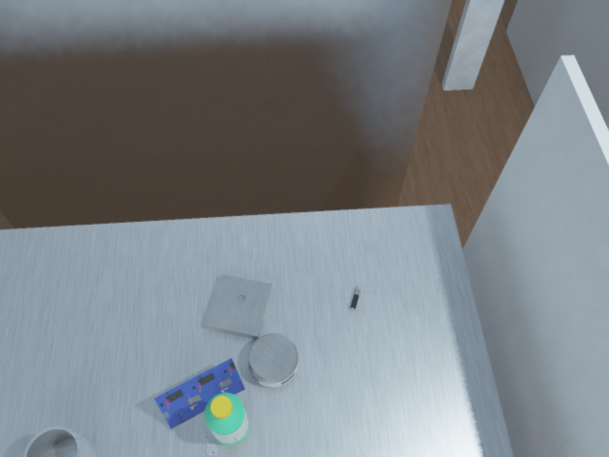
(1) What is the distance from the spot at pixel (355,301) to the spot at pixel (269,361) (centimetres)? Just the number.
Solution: 19
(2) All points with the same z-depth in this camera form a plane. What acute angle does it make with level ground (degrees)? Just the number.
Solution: 31
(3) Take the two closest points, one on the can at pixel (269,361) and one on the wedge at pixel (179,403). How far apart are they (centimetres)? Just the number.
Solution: 2
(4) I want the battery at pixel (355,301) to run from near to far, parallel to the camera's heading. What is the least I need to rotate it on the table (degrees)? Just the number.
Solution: 17
